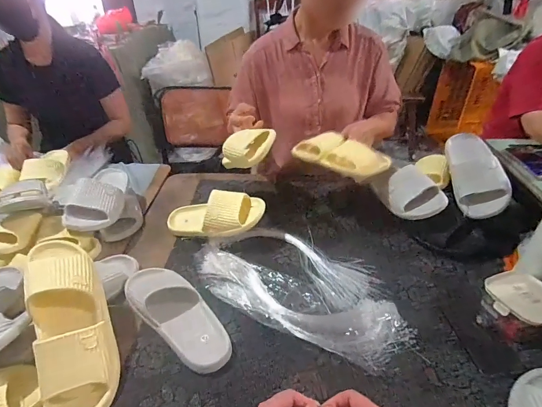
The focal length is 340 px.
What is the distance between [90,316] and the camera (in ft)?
1.776

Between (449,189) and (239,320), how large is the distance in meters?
0.610

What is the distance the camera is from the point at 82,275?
562mm

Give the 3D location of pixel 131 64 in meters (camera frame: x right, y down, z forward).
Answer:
(-0.924, -0.919, 2.228)

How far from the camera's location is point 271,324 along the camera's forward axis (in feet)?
2.033

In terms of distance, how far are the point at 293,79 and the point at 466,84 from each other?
205.5cm

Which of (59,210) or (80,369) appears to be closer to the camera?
(80,369)

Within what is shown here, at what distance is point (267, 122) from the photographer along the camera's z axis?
3.430 ft

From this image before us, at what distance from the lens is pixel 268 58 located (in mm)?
992

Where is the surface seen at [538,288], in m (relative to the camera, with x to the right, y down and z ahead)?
(0.484, 0.154, 0.613)

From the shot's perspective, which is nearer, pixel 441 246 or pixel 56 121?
pixel 441 246

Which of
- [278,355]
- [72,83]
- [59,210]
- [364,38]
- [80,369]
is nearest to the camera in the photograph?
[80,369]

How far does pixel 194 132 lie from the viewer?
252.6cm

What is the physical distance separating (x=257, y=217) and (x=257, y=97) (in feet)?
1.425

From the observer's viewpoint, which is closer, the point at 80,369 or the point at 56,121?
the point at 80,369

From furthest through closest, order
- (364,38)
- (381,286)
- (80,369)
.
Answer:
(364,38) → (381,286) → (80,369)

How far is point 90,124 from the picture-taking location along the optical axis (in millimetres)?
1298

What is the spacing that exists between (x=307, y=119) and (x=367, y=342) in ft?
2.151

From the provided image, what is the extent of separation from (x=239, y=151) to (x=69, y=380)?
0.516 meters

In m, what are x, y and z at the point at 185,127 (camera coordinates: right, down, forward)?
(-0.636, -0.565, 2.500)

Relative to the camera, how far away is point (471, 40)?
7.482 feet

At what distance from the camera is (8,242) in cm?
71.3

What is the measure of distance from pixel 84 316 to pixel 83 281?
0.057 m
